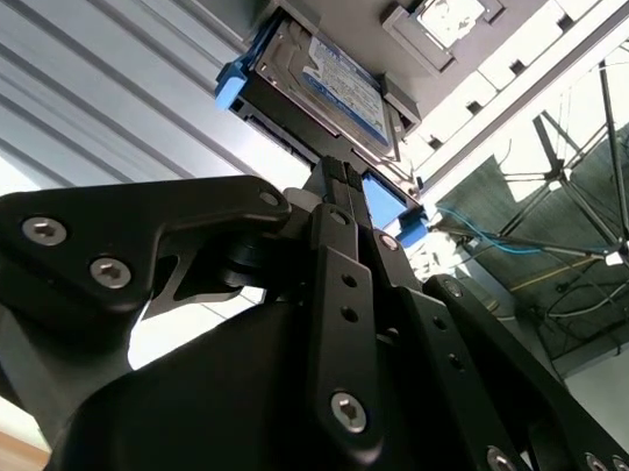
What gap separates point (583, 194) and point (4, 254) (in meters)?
1.511

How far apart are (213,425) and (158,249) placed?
1.48 inches

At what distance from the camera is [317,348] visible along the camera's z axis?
73mm

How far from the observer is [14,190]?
0.416 m

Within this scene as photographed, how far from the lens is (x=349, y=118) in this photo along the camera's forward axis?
0.225 metres

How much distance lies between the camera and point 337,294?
89 mm

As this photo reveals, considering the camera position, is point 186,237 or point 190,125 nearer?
point 186,237

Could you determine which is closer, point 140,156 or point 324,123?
point 324,123

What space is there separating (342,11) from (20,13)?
0.236 meters

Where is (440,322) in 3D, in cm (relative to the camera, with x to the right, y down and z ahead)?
(2.6, 1.8, 9.5)

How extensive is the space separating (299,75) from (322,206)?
0.371ft

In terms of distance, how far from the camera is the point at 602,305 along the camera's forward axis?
5.058 feet

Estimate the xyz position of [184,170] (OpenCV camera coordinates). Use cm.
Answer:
(-11.3, -5.7, 39.5)

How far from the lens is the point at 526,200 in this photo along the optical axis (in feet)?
4.414

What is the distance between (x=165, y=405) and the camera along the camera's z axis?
62 millimetres

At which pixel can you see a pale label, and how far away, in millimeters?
(345, 79), 271 millimeters

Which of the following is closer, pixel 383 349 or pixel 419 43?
pixel 383 349

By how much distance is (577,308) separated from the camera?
1556 millimetres
